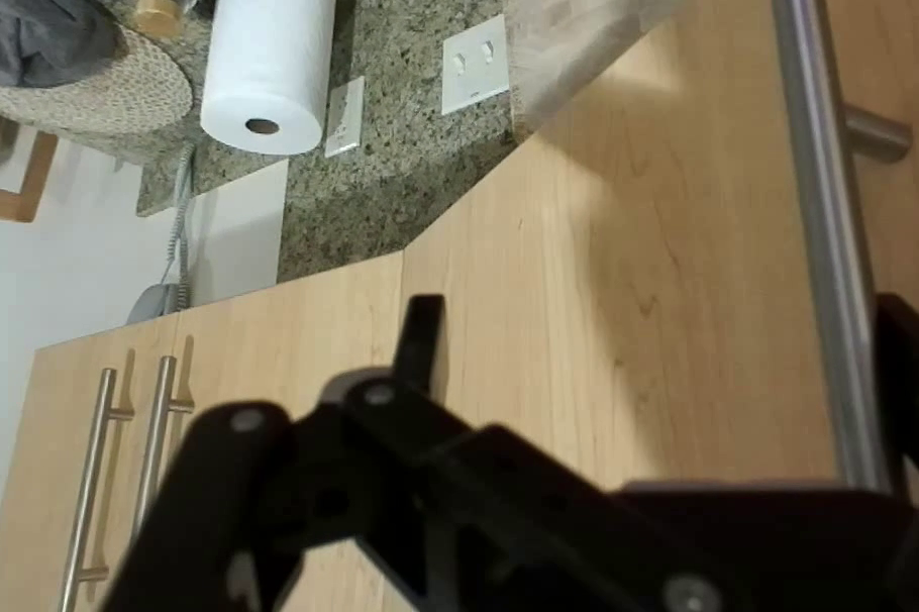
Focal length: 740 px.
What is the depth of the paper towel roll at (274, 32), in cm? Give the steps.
Physical span ≈ 14.6 cm
Endpoints: (213, 25), (330, 40)
Span in pixels = sqrt((330 - 213)^2 + (40 - 25)^2) = 118 px
Distance from the camera = focal length * physical span / span in pixels = 740 * 14.6 / 118 = 91.6 cm
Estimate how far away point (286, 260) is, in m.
1.086
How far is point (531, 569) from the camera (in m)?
0.079
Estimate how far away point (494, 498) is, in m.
0.085
